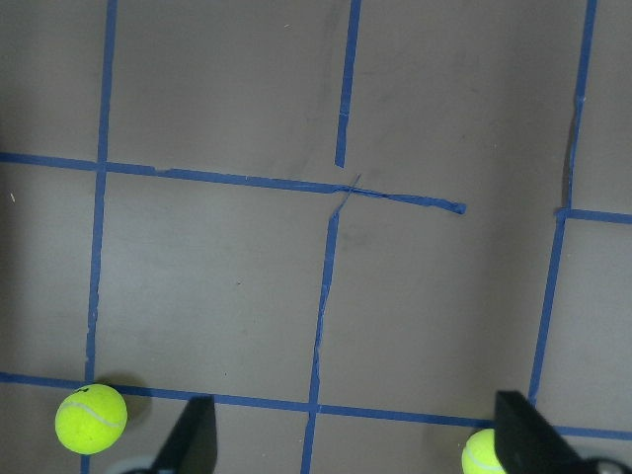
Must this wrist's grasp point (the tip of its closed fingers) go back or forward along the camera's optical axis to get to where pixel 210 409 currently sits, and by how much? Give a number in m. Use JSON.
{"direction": "back", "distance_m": 0.020}

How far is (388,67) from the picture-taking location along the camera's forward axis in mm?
460

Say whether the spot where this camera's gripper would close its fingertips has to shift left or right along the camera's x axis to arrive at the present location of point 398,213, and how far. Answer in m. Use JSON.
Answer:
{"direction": "right", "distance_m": 0.072}

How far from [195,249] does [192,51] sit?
0.199 m

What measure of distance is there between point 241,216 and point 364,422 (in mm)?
260

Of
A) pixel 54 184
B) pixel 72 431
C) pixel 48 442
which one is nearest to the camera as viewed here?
pixel 72 431

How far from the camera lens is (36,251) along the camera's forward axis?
0.480 m

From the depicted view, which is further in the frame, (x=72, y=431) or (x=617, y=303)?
(x=617, y=303)

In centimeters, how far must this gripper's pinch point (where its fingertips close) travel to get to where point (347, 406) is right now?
36.2

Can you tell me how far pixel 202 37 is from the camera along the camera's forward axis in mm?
457

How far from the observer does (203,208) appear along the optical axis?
475 millimetres

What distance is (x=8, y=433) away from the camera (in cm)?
50.2

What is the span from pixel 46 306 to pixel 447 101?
0.471 metres

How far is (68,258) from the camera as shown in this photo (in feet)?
1.577

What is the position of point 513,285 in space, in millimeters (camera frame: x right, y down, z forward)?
(208, 50, 485)

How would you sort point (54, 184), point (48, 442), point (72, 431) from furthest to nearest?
point (48, 442), point (54, 184), point (72, 431)

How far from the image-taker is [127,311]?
0.487 metres

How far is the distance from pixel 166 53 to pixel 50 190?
184 mm

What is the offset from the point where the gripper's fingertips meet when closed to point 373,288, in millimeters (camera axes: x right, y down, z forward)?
(48, -5, 325)

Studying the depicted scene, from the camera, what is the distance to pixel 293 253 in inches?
18.92

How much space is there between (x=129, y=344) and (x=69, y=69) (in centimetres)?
28.9

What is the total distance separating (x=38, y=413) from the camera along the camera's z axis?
50.0cm

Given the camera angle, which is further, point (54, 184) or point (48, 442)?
point (48, 442)

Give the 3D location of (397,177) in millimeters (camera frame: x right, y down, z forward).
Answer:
(83, -63, 472)

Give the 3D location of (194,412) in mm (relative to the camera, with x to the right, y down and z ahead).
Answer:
(-36, 51, 133)

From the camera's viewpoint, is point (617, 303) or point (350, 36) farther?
point (617, 303)

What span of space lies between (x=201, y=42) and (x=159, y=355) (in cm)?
32.7
